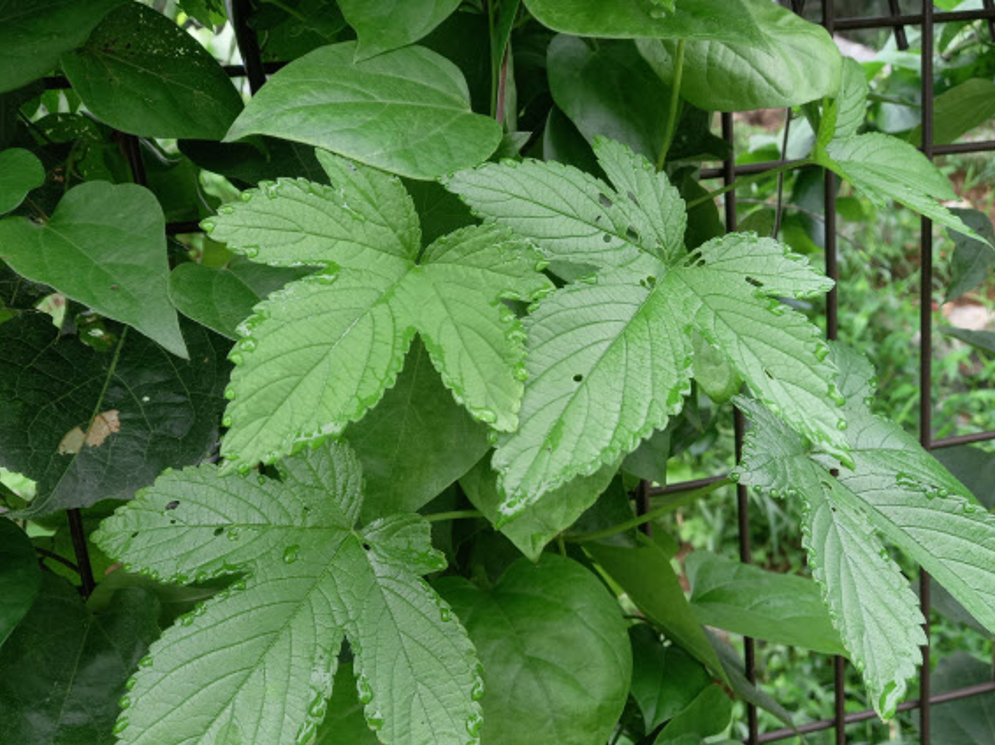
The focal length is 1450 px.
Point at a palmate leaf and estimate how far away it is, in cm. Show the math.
Position in the image: (640, 320)
Opposite edges: (447, 183), (844, 422)
Apparent size = √((844 - 447)² + (422 - 183)²) = 463 px
Physical size ≈ 12.5 cm
Distance from the camera = focal length × physical size / apparent size = 1450 × 12.5 / 463 = 39.1 cm
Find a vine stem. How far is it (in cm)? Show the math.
Position in the image: (651, 513)
Opposite edges: (570, 542), (732, 480)
Apparent size = √((732 - 570)² + (542 - 480)²) = 173 px
Physical size ≈ 6.1 cm
Distance from the camera = focal length × physical size / apparent size = 1450 × 6.1 / 173 = 51.1 cm
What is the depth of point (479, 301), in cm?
38.3
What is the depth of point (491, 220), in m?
0.406
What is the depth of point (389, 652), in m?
0.412
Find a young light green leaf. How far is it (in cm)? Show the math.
Position in the image: (370, 311)
Opposite edges: (239, 343), (542, 276)
Apparent size = √((542 - 239)² + (343 - 276)²) = 310 px
Physical size ≈ 8.1 cm
Distance from the camera = focal length × physical size / apparent size = 1450 × 8.1 / 310 = 37.9 cm
